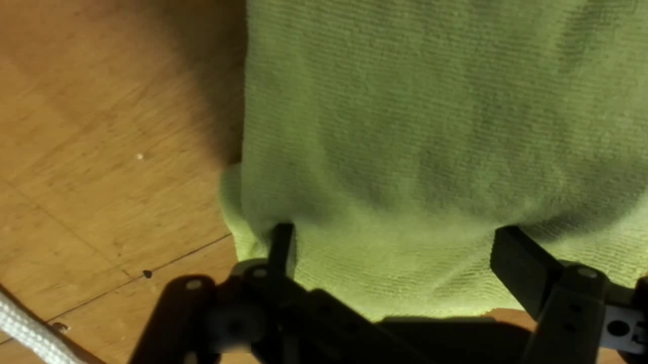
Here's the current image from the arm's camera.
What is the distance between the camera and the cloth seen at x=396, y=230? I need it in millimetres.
The depth is 153 millimetres.

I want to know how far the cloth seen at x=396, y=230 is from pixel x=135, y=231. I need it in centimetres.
I'd say 12.9 centimetres.

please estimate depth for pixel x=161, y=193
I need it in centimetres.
Roughly 17.2 centimetres from the viewpoint.

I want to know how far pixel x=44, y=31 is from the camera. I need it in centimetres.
13.3 centimetres, roughly.

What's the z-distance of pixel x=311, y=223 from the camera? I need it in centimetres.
That's 15.5 centimetres.

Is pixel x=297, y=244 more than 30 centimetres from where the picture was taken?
No

